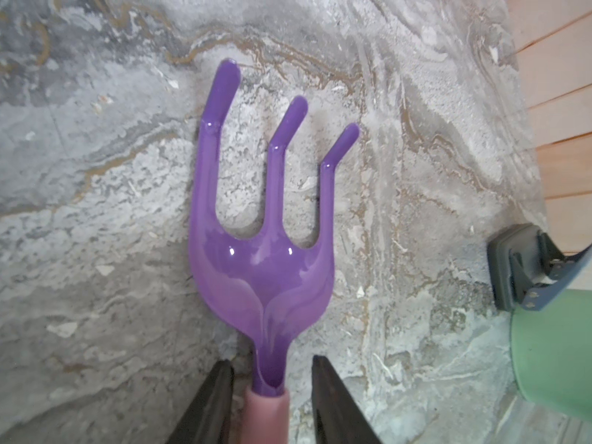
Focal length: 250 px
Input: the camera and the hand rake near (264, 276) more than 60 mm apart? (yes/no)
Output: yes
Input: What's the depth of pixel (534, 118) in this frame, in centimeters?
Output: ~35 cm
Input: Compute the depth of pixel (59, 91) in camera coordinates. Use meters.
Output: ~0.07 m
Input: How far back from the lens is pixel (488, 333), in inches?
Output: ~9 in
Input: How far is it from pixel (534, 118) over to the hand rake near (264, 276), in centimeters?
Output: ~43 cm
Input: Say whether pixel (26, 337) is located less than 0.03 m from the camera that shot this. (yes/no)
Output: no
